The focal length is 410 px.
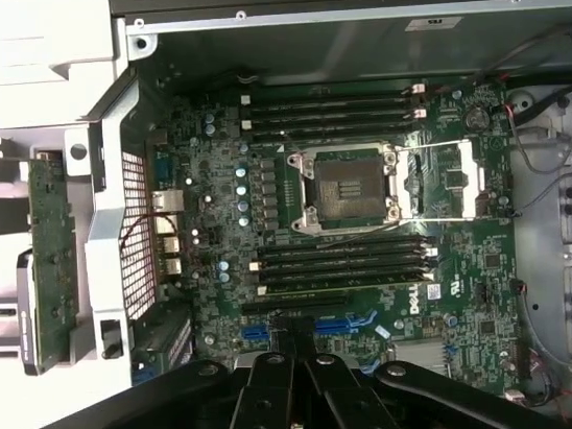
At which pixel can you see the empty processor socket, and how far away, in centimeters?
(342,187), 35.1 centimeters

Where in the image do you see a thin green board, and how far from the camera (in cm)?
(51, 255), 29.9 cm

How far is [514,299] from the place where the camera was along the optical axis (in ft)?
1.204

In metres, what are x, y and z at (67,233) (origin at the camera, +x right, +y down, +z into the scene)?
(-0.177, 0.015, 0.324)

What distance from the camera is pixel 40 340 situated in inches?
11.16

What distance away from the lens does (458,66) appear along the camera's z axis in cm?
33.4

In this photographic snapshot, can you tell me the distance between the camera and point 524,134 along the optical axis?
0.374m

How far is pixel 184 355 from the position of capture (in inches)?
12.20

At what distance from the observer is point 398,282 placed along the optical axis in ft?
1.145

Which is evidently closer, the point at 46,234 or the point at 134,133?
the point at 134,133

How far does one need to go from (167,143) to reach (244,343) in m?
0.183

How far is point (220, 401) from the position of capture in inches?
3.85

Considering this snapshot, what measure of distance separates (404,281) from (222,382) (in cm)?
27.5

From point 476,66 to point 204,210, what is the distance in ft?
0.830

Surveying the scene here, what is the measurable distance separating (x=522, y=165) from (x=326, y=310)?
0.702ft

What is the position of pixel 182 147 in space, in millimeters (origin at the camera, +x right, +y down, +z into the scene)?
(-88, -57, 344)

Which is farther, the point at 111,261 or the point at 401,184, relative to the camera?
the point at 401,184

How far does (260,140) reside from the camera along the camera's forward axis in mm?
346
